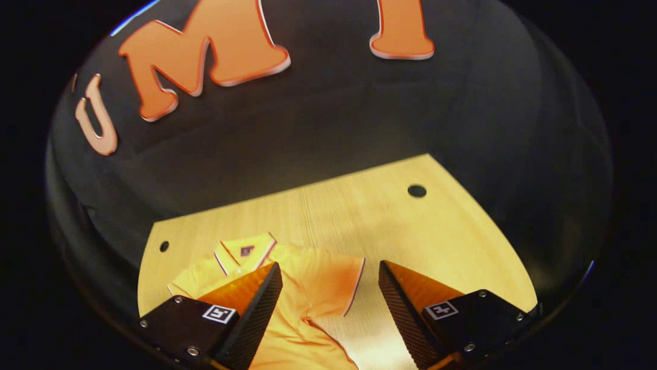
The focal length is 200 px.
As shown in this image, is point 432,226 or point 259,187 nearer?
point 432,226

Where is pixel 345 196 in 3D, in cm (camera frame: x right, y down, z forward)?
(4.9, 3.7, 54.2)

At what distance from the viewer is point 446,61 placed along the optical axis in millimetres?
299

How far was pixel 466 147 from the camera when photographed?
0.554 m

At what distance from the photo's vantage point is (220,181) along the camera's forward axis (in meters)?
0.498

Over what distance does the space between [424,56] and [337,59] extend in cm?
20.1

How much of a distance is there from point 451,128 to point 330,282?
0.582 meters

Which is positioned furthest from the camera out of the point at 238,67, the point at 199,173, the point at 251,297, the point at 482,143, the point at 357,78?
the point at 482,143

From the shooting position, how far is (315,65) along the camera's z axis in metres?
0.298

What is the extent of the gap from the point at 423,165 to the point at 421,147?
76 mm

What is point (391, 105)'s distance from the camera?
40.3cm

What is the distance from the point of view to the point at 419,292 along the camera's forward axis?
3.47 inches

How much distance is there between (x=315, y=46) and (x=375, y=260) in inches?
19.54

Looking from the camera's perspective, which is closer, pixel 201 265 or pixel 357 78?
pixel 357 78

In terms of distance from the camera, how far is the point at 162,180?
43.7 centimetres

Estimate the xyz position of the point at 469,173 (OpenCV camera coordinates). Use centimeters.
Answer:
(56.2, -5.2, 61.0)

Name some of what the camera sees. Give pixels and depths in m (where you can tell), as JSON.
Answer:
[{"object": "tabletop", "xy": [417, 190], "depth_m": 0.503}, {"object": "orange polo shirt", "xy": [299, 346]}, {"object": "wooden table", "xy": [431, 232], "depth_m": 0.392}]

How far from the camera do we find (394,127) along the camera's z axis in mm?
461
